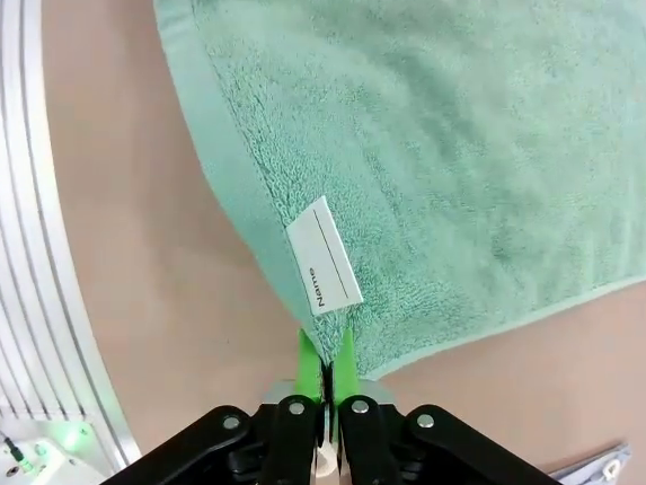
[request] What's the spatial distance between point (371, 234) and point (85, 218)?
A. 163 mm B. 343 mm
[reply] A
[request] What distance is point (251, 369) from the camera at?
A. 783 mm B. 528 mm C. 356 mm D. 240 mm
[reply] D
[request] Based on this photo, what's the distance between point (251, 369) and point (61, 318)?
A. 164 mm B. 258 mm C. 104 mm
[reply] B
[request] the camera and point (85, 218) more than 300 mm apart?
A. Yes B. No
[reply] B
